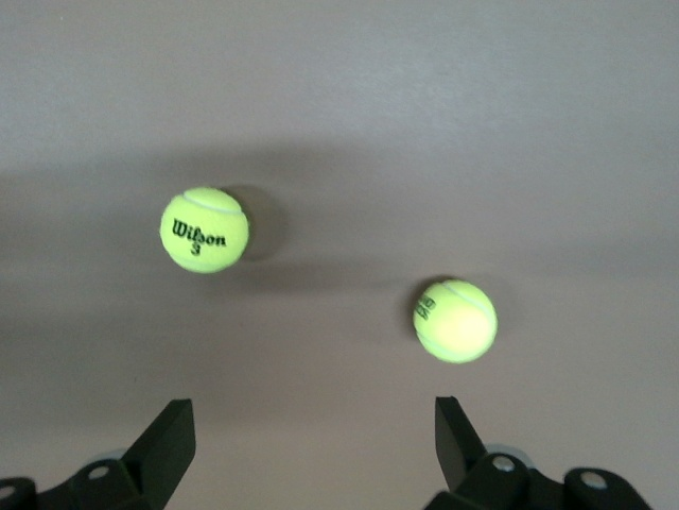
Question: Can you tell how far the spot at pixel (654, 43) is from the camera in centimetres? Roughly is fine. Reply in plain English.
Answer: It's 32 centimetres away.

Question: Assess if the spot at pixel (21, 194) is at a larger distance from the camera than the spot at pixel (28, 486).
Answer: Yes

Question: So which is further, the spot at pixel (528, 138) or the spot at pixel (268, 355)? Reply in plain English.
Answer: I'd go with the spot at pixel (268, 355).

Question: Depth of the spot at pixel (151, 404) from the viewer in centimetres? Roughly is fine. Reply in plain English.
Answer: Close to 43 centimetres.

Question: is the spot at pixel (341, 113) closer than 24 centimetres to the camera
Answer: No

